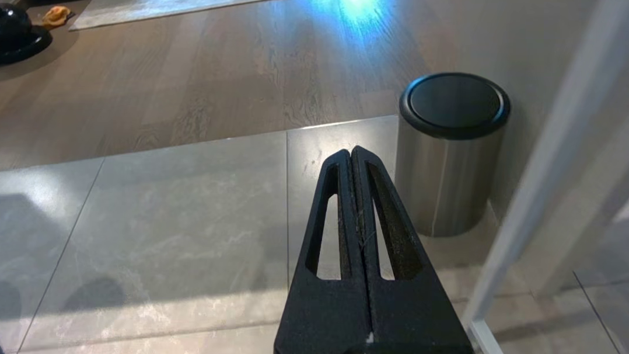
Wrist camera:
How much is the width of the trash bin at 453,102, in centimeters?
18.6 cm.

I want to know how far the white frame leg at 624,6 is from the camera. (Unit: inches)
8.2 in.

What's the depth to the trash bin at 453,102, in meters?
0.696 m.

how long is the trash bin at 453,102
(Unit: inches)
13.6 in.

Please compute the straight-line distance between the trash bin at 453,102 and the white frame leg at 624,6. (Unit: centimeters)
49.6 cm.

